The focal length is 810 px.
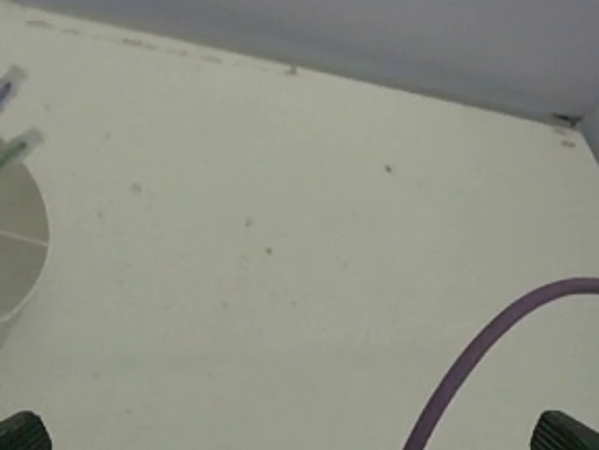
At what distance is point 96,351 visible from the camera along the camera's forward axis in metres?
0.491

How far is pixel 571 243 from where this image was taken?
0.858 meters

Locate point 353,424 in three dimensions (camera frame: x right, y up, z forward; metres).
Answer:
(0.038, -0.141, 0.562)

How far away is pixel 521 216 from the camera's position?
834 millimetres

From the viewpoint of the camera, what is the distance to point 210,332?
543 mm

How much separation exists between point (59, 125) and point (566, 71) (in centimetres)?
62.4

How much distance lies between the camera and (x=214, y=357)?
21.01 inches

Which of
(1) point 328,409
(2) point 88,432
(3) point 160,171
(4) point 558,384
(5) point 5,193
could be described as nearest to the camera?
(5) point 5,193

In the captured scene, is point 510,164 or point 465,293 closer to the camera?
point 465,293

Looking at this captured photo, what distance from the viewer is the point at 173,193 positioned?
0.600m

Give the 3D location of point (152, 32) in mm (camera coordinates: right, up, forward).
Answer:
(-125, 162, 718)

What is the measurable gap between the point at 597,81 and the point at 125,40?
1.989 ft

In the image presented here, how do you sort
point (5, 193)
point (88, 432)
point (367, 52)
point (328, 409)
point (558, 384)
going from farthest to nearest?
1. point (367, 52)
2. point (558, 384)
3. point (328, 409)
4. point (88, 432)
5. point (5, 193)

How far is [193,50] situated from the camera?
0.706m

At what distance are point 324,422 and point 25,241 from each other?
24.9 centimetres

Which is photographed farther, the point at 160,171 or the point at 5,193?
the point at 160,171

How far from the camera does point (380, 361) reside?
0.612m

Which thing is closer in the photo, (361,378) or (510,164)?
(361,378)

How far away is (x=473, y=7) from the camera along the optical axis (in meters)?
0.825

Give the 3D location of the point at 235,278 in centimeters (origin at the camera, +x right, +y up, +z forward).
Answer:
(-4.6, -4.0, 58.3)

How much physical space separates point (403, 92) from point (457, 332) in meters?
0.285

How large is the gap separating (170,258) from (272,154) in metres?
0.159
